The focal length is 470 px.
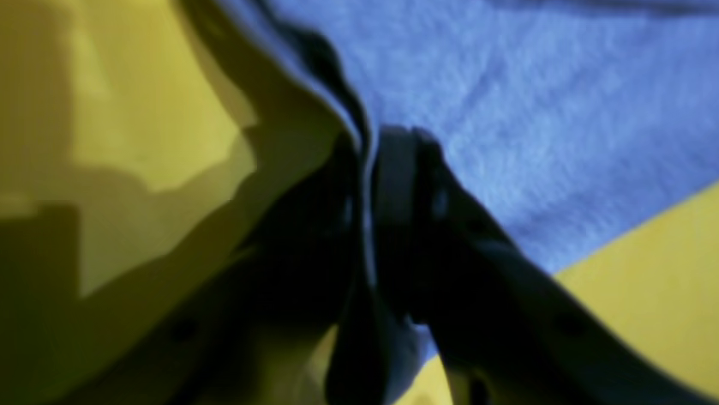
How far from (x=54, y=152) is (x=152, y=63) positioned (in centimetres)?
2.8

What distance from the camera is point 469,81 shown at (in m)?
0.138

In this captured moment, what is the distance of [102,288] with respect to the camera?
10.5 centimetres

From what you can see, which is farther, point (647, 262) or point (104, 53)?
point (647, 262)

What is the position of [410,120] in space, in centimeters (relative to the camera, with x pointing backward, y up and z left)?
(-12.9, 2.3, -1.4)

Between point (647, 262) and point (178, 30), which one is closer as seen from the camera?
point (178, 30)

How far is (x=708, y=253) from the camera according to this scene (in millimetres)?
214

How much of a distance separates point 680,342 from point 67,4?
25.6 cm

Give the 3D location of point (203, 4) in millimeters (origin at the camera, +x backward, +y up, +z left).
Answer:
(-105, 45, 35)

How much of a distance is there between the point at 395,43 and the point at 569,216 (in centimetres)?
8.6

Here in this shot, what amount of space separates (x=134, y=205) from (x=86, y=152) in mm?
15

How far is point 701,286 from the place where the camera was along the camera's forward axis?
0.699ft

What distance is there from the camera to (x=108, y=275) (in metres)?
0.105

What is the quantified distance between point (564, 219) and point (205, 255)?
0.381 feet

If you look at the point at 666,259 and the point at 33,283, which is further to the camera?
the point at 666,259

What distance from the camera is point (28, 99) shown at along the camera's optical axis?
0.096 meters

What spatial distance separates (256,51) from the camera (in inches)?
4.34

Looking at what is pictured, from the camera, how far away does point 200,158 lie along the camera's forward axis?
0.365 feet

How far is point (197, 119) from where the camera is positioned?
0.110 meters

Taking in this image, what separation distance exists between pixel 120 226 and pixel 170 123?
2.5 cm

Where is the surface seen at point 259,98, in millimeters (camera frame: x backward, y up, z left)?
(-111, 25, 24)
